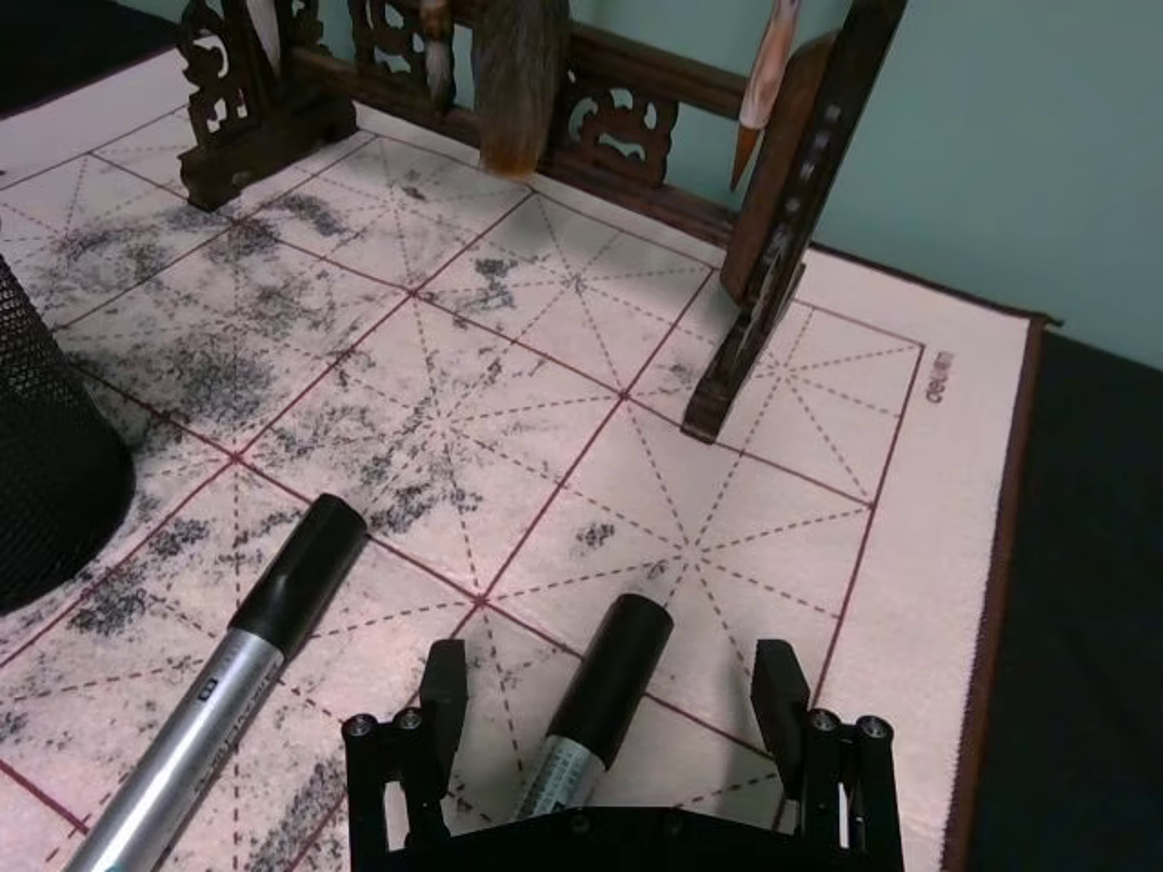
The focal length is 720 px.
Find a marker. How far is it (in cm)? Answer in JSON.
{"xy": [284, 604], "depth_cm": 19.4}
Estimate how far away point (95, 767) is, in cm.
17.8
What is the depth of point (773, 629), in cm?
21.8
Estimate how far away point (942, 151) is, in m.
0.310
